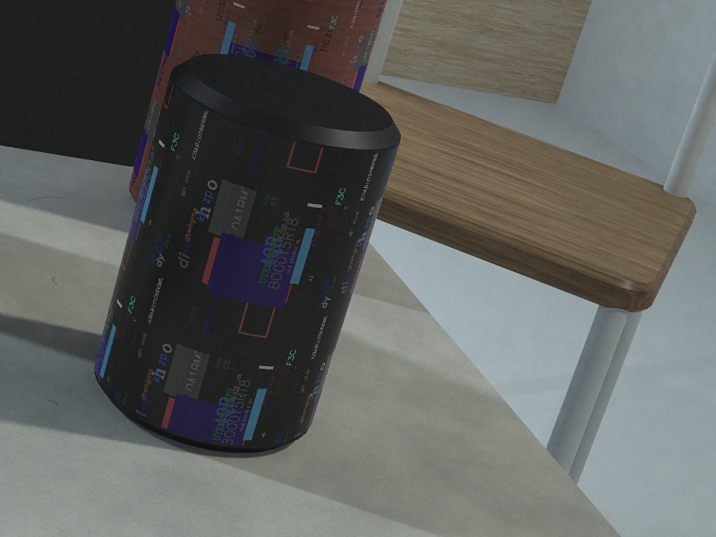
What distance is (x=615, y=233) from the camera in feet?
5.266

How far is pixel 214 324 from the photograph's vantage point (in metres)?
0.492

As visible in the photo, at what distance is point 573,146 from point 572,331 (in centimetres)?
132.0

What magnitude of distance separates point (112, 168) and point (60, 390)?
23.3cm

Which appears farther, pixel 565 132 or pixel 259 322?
pixel 565 132

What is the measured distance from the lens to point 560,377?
250.3 centimetres

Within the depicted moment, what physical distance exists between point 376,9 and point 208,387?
221 mm

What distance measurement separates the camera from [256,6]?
2.093ft

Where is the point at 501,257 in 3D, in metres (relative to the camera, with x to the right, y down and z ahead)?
(0.131, -0.010, 1.491)

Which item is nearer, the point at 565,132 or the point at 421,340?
the point at 421,340

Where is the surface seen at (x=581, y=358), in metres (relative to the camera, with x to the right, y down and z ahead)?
(0.206, 0.083, 1.505)

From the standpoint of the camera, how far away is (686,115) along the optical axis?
391.3 cm

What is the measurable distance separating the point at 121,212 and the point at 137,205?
17.9 centimetres

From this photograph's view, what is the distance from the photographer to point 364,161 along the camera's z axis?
1.593ft

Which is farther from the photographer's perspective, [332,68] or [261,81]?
[332,68]

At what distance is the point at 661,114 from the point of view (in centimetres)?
398.8

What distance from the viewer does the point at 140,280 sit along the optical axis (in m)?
0.502
